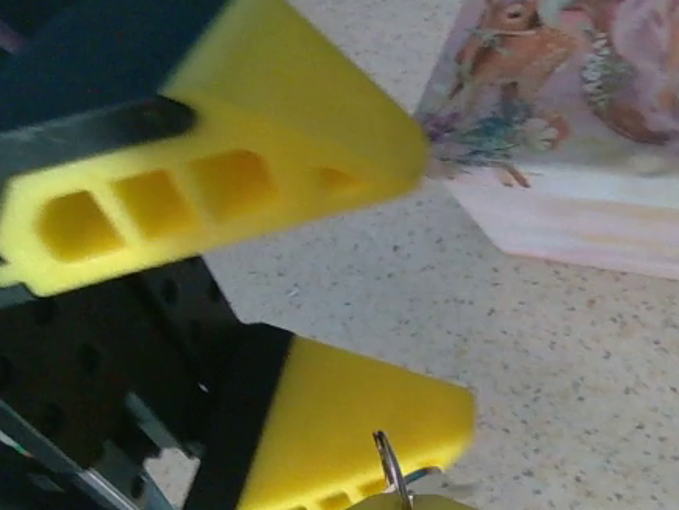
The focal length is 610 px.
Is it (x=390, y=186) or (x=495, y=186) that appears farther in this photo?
(x=495, y=186)

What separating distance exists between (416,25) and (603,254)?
0.770 ft

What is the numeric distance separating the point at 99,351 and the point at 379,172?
3.25 inches

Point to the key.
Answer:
[396, 487]

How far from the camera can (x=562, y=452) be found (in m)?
0.237

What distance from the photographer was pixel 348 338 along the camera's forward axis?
1.082 feet

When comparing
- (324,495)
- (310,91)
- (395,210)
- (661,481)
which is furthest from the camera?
(395,210)

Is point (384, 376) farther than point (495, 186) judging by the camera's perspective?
No

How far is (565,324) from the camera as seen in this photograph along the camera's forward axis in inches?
10.27

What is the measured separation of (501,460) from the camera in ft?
0.821

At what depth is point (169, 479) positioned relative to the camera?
361 millimetres

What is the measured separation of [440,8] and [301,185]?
1.182ft

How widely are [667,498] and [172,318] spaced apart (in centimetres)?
18.4

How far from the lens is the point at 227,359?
18.4cm

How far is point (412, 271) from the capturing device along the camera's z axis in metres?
0.324

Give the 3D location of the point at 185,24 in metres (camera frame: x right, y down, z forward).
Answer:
(-0.022, -0.033, 0.093)

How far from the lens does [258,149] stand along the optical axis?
0.085 m

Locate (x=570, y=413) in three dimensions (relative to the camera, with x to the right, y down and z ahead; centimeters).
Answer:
(9.6, 6.6, 24.2)
